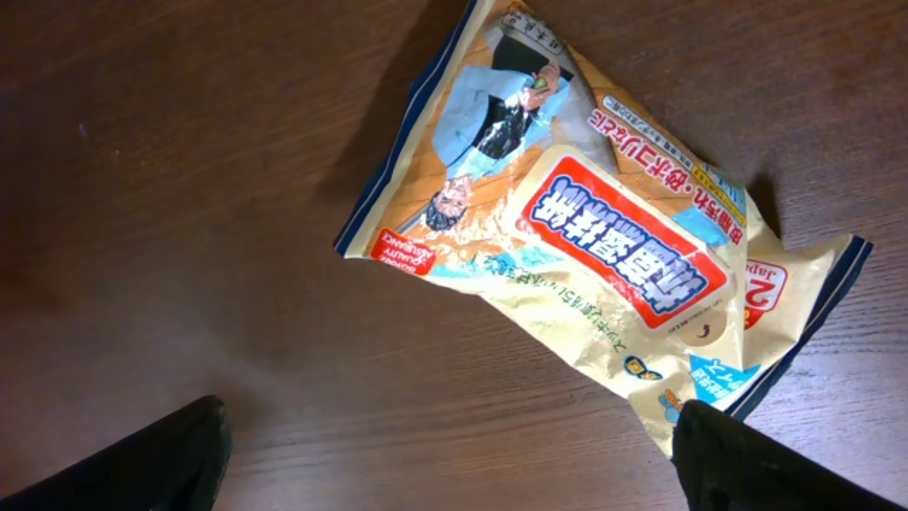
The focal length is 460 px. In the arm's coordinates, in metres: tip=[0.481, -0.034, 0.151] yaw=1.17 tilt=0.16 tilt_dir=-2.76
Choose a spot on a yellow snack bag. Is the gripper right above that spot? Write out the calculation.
Yellow snack bag: pixel (596, 242)
Spot straight below the gripper: (479, 255)
Gap right in the image ≈ 0.047 m
Gap up in the image ≈ 0.009 m
Image right, in the arm's axes = (cos(yaw), sin(yaw)) = (cos(1.17), sin(1.17)) = (0.390, 0.921)
Image up, in the arm's axes = (-sin(yaw), cos(yaw)) = (-0.921, 0.390)
Move = gap right * image right + gap up * image up = 0.047 * (0.390, 0.921) + 0.009 * (-0.921, 0.390) = (0.010, 0.047) m
Goal = tip + move = (0.481, -0.034) + (0.010, 0.047) = (0.491, 0.013) m
Length of the move = sqrt(0.010^2 + 0.047^2) = 0.048 m
Lined up (within 0.02 m)? 0.048 >= 0.02, so no
